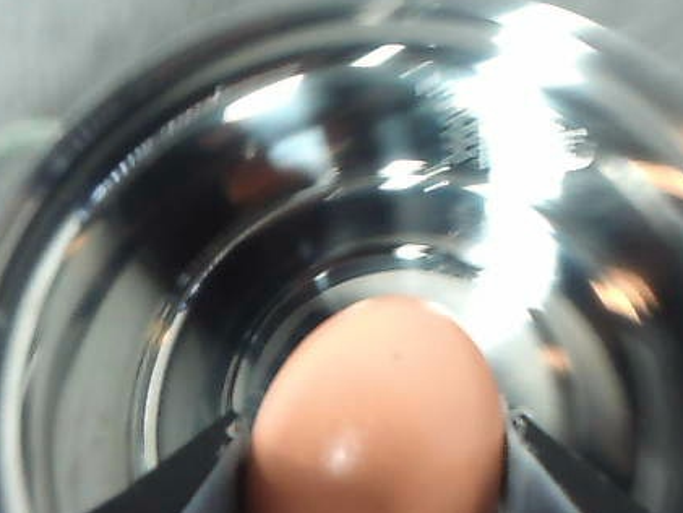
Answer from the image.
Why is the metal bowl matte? It's actually shiny.
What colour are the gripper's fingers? The gripper's fingers are black.
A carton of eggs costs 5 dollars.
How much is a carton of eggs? A carton of eggs costs 5 dollars.
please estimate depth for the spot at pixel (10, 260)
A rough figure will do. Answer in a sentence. The camera is 0.22 meters from the spot at pixel (10, 260).
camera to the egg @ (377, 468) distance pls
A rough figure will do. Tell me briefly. Roughly 0.10 meters.
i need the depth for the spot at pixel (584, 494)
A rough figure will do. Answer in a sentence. It's 0.10 meters away.
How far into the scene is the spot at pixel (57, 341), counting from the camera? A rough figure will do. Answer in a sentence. The camera is 0.23 meters from the spot at pixel (57, 341).
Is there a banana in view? No, there is no banana in view.
